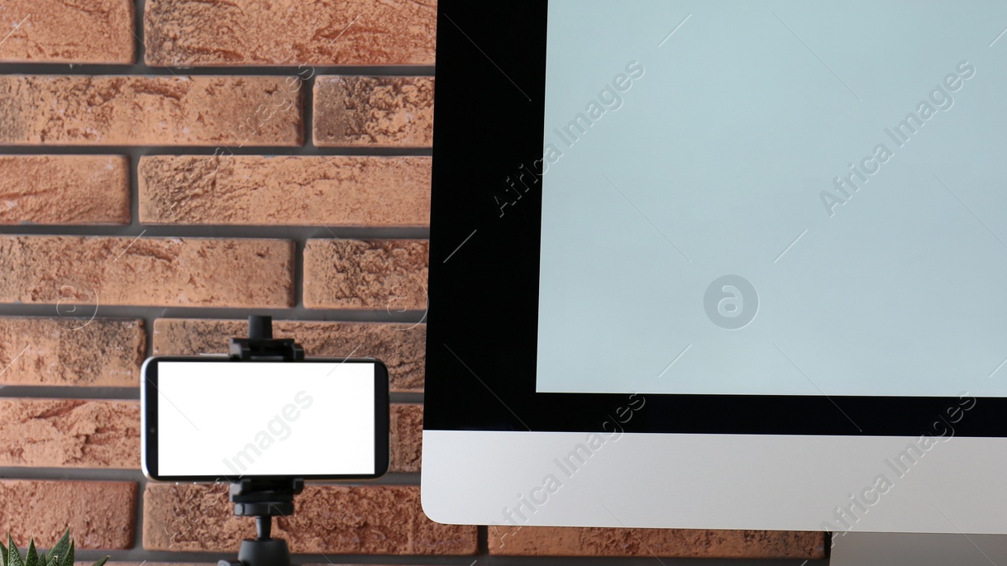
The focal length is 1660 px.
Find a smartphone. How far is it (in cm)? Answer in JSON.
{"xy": [265, 418], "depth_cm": 91.4}
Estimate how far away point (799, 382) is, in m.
1.072
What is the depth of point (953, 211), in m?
1.068
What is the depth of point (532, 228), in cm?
110.0
